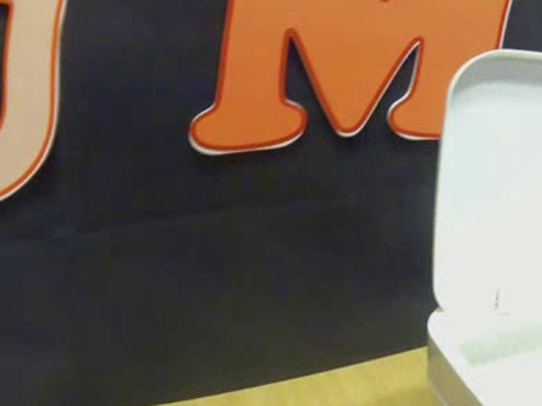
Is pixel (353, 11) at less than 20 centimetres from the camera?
no
